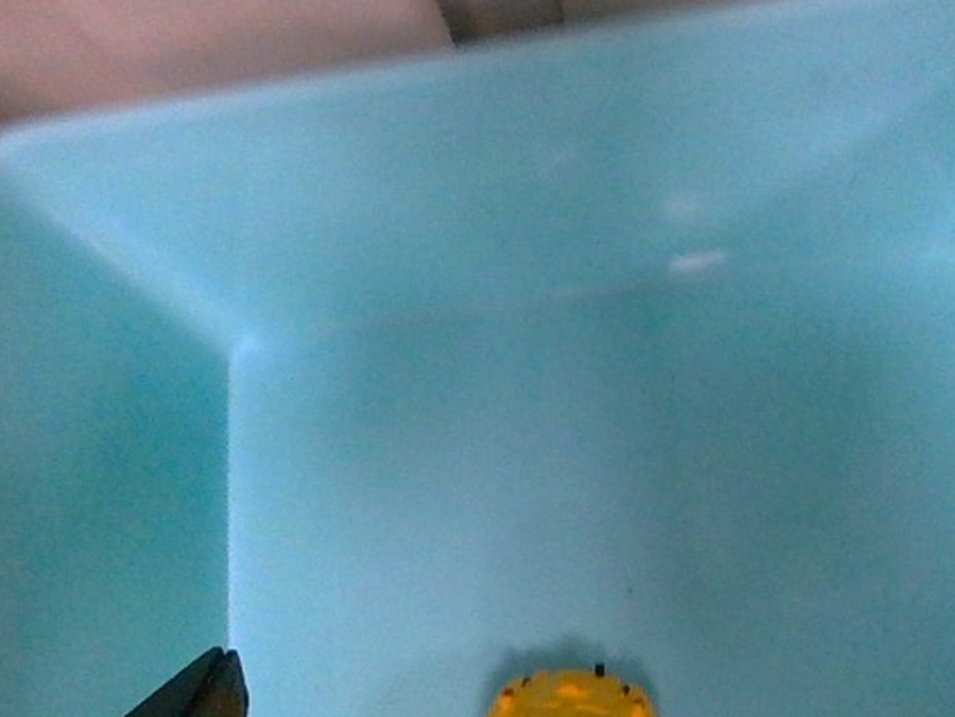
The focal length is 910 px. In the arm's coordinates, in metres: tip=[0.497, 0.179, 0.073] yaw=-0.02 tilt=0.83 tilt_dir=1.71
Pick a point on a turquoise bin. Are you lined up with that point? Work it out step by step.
Turquoise bin: at (763, 356)
Going straight down, the gripper lands at: (626, 701)
Gap right in the picture: about 0.040 m
Gap up in the picture: about 0.096 m
Picture right, in the arm's axes = (cos(yaw), sin(yaw)) = (cos(-0.02), sin(-0.02)) = (1.000, -0.020)
Picture up, in the arm's axes = (-sin(yaw), cos(yaw)) = (0.020, 1.000)
Move = gap right * picture right + gap up * picture up = 0.040 * (1.000, -0.020) + 0.096 * (0.020, 1.000) = (0.042, 0.095) m
Target = tip + move = (0.497, 0.179) + (0.042, 0.095) = (0.539, 0.274) m
Length of the move = sqrt(0.042^2 + 0.095^2) = 0.104 m
Lined up (within 0.02 m)? 0.104 >= 0.02, so no
